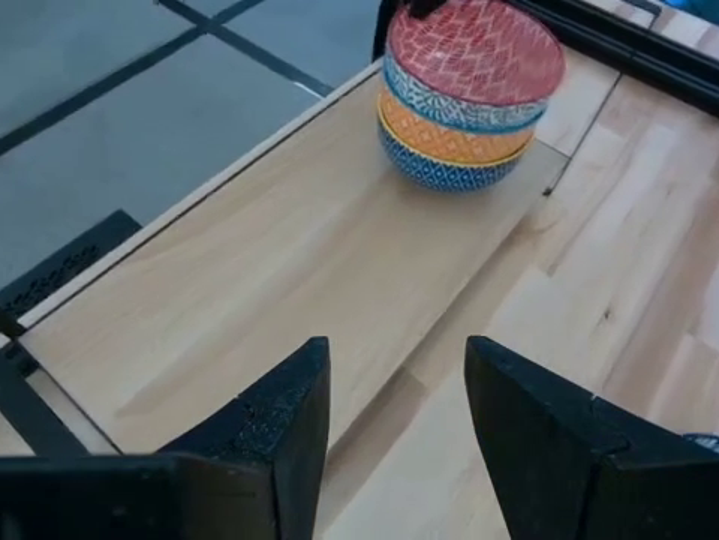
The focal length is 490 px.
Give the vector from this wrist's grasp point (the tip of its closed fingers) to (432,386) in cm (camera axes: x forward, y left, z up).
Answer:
(25.1, -4.5, -6.6)

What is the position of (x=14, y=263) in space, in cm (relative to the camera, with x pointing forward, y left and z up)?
(127.1, 92.2, 1.8)

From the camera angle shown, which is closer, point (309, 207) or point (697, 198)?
point (309, 207)

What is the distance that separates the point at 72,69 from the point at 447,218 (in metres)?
1.822

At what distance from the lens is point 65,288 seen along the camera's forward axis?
340 mm

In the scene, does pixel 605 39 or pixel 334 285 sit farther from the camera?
pixel 605 39

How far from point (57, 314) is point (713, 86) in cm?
71.5

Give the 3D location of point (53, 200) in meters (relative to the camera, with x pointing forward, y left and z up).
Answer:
(1.391, 0.892, 0.202)

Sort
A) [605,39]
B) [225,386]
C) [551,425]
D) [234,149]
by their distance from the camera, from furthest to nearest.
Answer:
1. [234,149]
2. [605,39]
3. [225,386]
4. [551,425]

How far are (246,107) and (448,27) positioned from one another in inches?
56.97

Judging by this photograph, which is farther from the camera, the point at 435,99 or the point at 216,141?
the point at 216,141

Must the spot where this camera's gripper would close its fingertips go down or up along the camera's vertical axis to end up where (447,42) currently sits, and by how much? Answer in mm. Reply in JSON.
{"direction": "up", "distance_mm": 173}

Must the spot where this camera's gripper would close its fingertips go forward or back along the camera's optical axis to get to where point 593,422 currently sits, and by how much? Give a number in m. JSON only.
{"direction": "back", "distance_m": 0.043}

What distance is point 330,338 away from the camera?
0.330 meters

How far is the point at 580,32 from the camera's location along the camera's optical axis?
60.9 cm

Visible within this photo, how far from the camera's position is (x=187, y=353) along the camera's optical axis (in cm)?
31.6

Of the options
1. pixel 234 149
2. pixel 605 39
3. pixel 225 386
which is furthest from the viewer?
pixel 234 149

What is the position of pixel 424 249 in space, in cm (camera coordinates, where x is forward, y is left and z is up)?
(37.7, -5.0, 1.6)

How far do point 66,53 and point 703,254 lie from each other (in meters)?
2.048

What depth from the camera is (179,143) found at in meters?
1.543

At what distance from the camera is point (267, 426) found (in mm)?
65

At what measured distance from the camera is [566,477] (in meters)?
0.066

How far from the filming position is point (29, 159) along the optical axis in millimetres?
1464

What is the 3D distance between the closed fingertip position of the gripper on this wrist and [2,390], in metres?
0.133

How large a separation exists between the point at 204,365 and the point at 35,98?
5.751 ft

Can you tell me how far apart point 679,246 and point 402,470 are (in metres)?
0.338

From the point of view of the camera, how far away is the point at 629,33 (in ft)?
1.995
